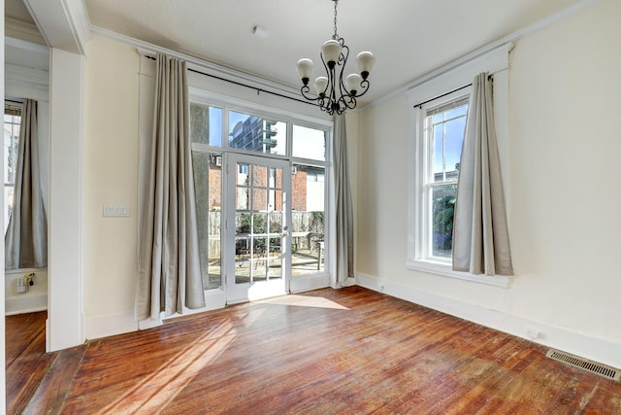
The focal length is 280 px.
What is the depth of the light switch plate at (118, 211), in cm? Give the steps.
Edges: (103, 211), (129, 211)
Real size ≈ 26.9 cm
Apparent size = 129 − 103 = 26 px
Depth = focal length × real size / apparent size = 280 × 26.9 / 26 = 289.7 cm
